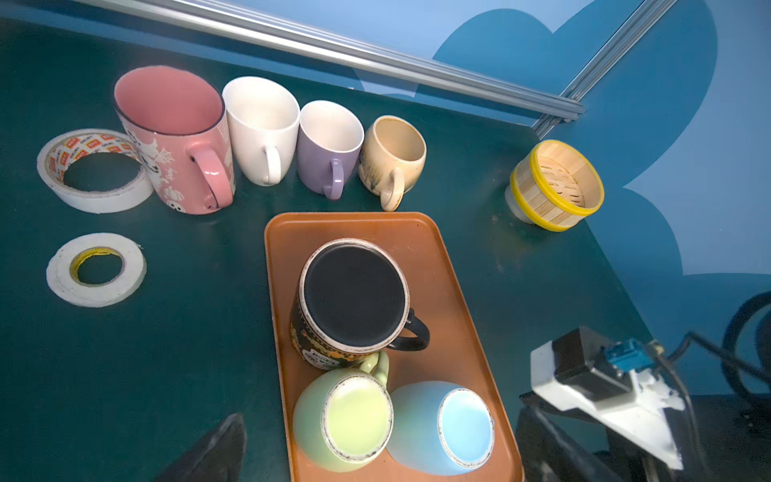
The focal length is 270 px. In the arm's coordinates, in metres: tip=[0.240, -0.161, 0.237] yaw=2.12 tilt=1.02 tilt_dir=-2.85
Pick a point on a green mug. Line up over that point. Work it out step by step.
Green mug: at (346, 421)
Spot straight below the gripper: (315, 417)
Gap right in the picture ≈ 0.022 m
Gap up in the picture ≈ -0.003 m
Picture right, in the arm's axes = (cos(yaw), sin(yaw)) = (cos(2.12), sin(2.12)) = (-0.522, 0.853)
Picture up, in the arm's axes = (-sin(yaw), cos(yaw)) = (-0.853, -0.522)
Move = gap right × picture right + gap up × picture up = 0.022 × (-0.522, 0.853) + (-0.003) × (-0.853, -0.522) = (-0.009, 0.020) m
Goal = tip + move = (0.240, -0.161) + (-0.009, 0.020) = (0.231, -0.141) m
Distance to move = √((-0.009)² + 0.020²) = 0.022 m
Lined up before the move (within 0.02 m)? 0.022 ≥ 0.02, so no
